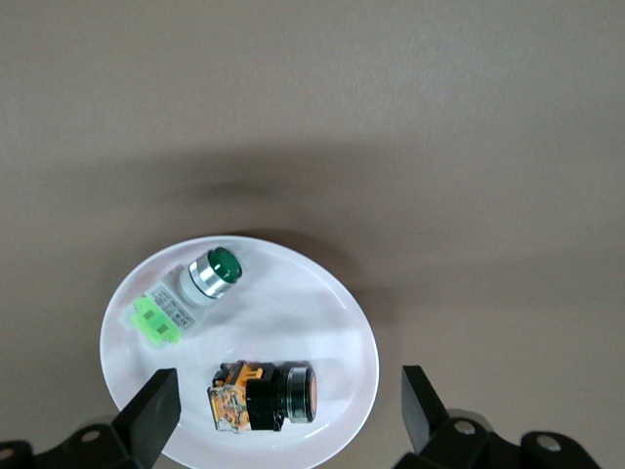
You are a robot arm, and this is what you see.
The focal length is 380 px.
Is the robot's tool lined up with the pink plate near (x=342, y=293), allowing 0.02 m of error? -> no
distance left right from fingers to the orange switch near (x=263, y=395), in m? No need to be exact. -> left: 0.02 m
How far forward is the orange switch near (x=263, y=395), measured from the fingertips along where the gripper points, in m? No need to be exact. -> 0.07 m
The orange switch near (x=263, y=395): how far above or below the gripper axis, as the wrist camera sees it, in m? No need to be exact. -> down: 0.05 m
What's the camera depth reading for the pink plate near (x=342, y=293), in m? No need to be exact. -> 0.24 m
